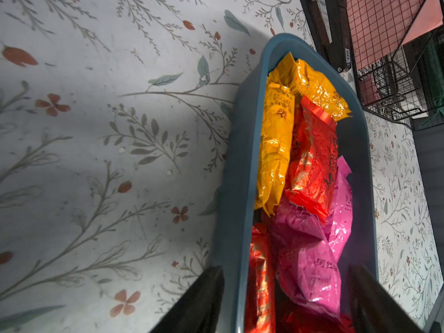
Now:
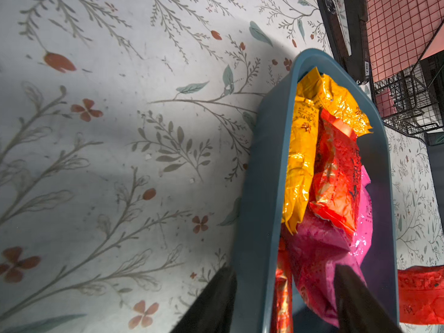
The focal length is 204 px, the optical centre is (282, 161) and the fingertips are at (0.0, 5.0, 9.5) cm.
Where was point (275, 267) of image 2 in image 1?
[248, 249]
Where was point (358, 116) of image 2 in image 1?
[336, 101]
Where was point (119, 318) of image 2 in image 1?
[100, 308]
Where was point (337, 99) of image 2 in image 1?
[314, 84]
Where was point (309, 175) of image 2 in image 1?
[285, 159]
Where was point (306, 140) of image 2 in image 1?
[282, 125]
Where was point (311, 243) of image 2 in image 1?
[289, 230]
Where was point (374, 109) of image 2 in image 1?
[353, 93]
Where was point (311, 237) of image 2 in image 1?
[288, 225]
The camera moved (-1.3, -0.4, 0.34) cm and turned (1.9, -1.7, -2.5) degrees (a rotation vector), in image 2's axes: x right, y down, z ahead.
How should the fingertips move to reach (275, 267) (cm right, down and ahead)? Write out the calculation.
Same point in image 1: (248, 249)
Lens distortion: small
With the camera's turn undone = (248, 249) rotated by (-1.9, 1.7, 2.5) degrees = (250, 255)
Disparity in x = 250 - 275 = -25 px
Pixels from centre = 250 - 282 = -32 px
Depth = (focal length × move right - pixels from centre × move ahead) / disparity = (204 × (-1.3) - (-32) × 0.34) / (-25) = (-265.2 - (-10.88)) / (-25) = -254.32 / (-25) = 10.2 cm
Right of the camera ≈ -0.3 cm
Down from the camera ≈ 5.0 cm
Offset = (right, down, depth) - fingertips = (-0.3, 5.0, 10.2) - (0.0, 5.0, 9.5) = (-0.3, 0.0, 0.7) cm
Between the fingers? maybe
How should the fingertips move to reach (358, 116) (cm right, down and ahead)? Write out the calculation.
Same point in image 1: (336, 101)
Lens distortion: small
With the camera's turn undone = (336, 101) rotated by (-1.9, 1.7, 2.5) degrees = (344, 110)
Disparity in x = 344 - 358 = -14 px
Pixels from centre = 344 - 282 = 62 px
Depth = (focal length × move right - pixels from centre × move ahead) / disparity = (204 × (-1.3) - 62 × 0.34) / (-14) = (-265.2 - 21.08) / (-14) = -286.28 / (-14) = 20.4 cm
Right of the camera ≈ 7.7 cm
Down from the camera ≈ -4.2 cm
Offset = (right, down, depth) - fingertips = (7.7, -4.2, 20.4) - (0.0, 5.0, 9.5) = (7.7, -9.2, 10.9) cm
Between the fingers? no
